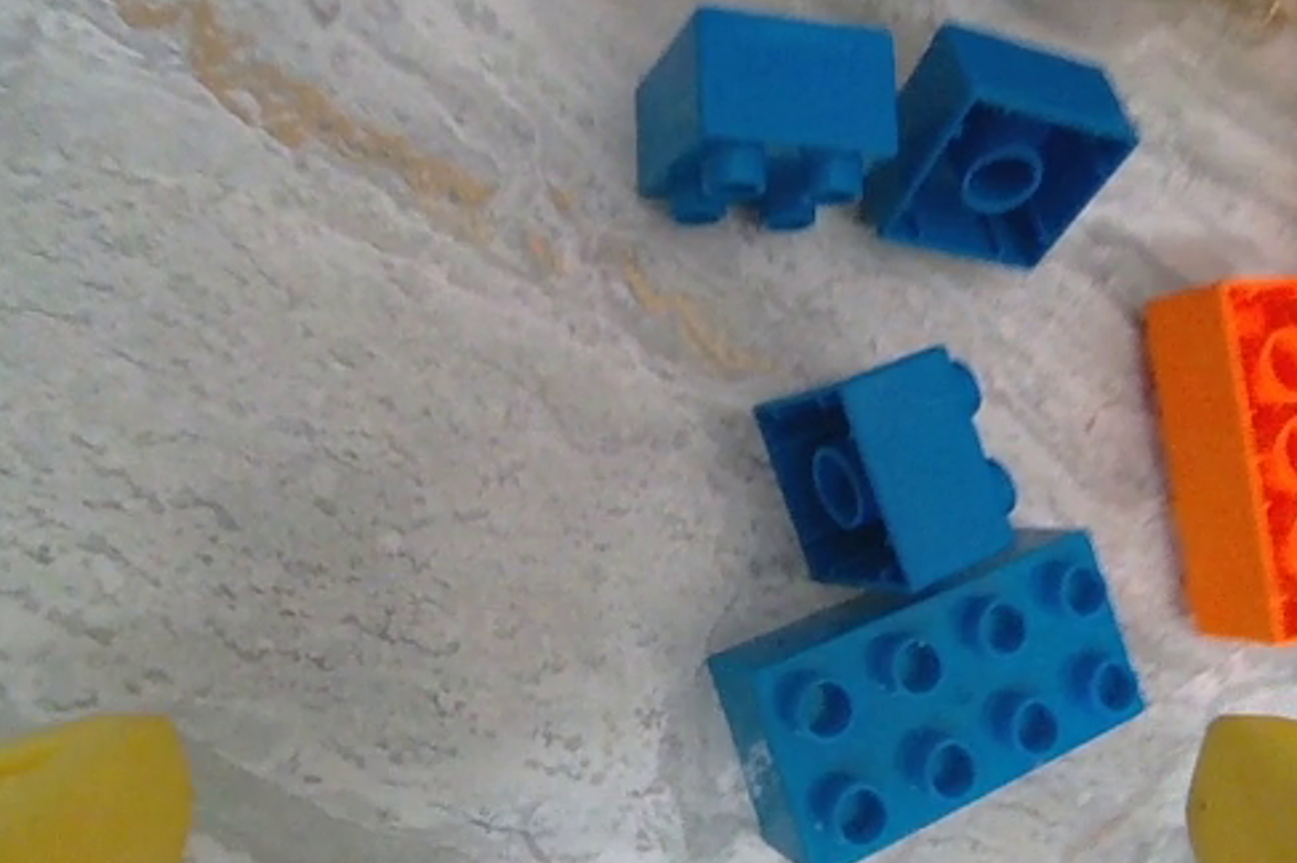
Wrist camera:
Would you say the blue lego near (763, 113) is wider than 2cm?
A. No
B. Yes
B
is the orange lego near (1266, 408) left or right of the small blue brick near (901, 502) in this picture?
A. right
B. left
A
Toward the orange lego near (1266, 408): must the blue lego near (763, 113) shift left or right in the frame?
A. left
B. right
B
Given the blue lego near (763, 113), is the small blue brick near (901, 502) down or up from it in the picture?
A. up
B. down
B
